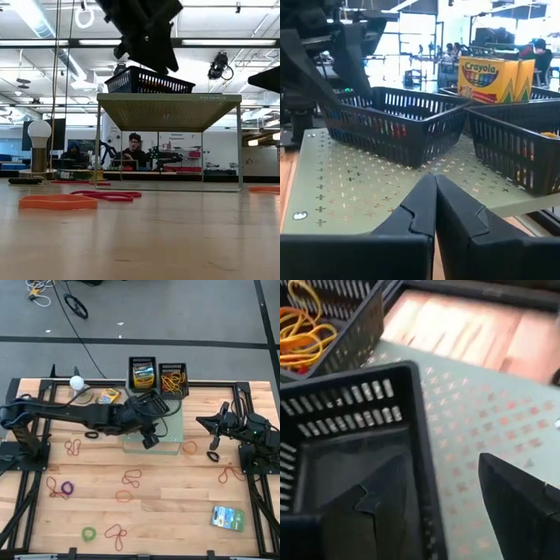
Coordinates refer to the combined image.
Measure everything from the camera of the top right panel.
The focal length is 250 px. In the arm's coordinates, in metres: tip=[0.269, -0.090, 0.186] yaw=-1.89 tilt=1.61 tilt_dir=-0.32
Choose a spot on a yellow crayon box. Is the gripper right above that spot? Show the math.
Yellow crayon box: pixel (486, 79)
Where the gripper would land: (432, 278)
Error right in the image ≈ 0.078 m
Error up in the image ≈ 0.219 m
Image right, in the arm's axes = (cos(yaw), sin(yaw)) = (cos(-1.89), sin(-1.89)) = (-0.314, -0.949)
Image up, in the arm's axes = (-sin(yaw), cos(yaw)) = (0.949, -0.314)
Move = error right × image right + error up × image up = 0.078 × (-0.314, -0.949) + 0.219 × (0.949, -0.314) = (0.183, -0.143) m
New position = tip + move = (0.269, -0.090) + (0.183, -0.143) = (0.452, -0.233) m
Distance to move = √(0.183² + (-0.143)²) = 0.232 m
Lined up (within 0.02 m)? 0.232 ≥ 0.02, so no
